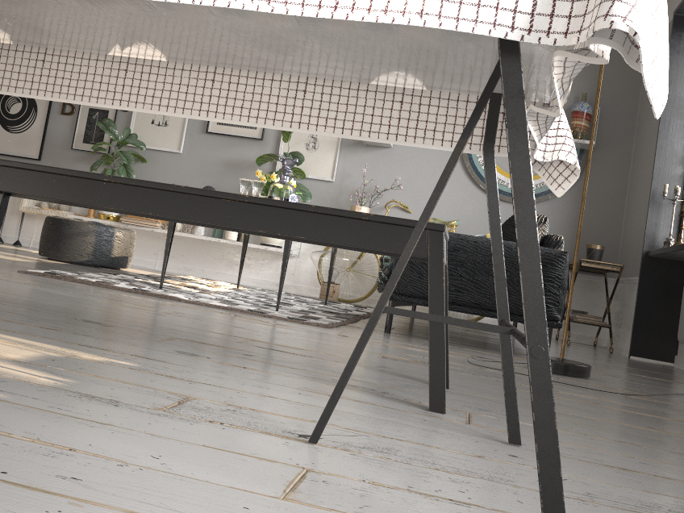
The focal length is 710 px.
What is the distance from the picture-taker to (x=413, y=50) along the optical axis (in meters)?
1.36

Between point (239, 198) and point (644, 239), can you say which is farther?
point (644, 239)

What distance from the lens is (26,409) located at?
1.16 m

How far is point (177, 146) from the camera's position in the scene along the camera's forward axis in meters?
6.93

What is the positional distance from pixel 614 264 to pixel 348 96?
14.3 feet

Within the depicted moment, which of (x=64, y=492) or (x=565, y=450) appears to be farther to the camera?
(x=565, y=450)

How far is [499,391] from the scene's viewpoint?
232cm

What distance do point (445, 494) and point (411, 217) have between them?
18.1 feet

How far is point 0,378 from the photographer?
52.5 inches

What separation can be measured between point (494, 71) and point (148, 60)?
0.94 meters

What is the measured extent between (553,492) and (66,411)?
0.78m

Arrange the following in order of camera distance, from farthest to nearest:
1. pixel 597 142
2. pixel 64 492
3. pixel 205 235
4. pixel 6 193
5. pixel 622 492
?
pixel 205 235 > pixel 597 142 > pixel 6 193 > pixel 622 492 > pixel 64 492

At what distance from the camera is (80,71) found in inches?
70.4

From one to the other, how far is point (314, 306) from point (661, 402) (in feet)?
8.20

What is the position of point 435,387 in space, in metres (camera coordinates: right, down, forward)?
(0.23, 0.32, 1.76)

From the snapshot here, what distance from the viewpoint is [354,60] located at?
1478mm

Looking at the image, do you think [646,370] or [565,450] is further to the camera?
[646,370]

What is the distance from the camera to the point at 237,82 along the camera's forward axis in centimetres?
172

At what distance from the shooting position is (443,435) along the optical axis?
150 cm

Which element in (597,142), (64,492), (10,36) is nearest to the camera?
(64,492)

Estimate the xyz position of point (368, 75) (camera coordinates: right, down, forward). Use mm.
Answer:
(59, -406, 1580)

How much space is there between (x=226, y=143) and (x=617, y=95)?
3627 millimetres

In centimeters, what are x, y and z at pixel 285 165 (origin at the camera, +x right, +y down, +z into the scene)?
(-32, -53, 410)
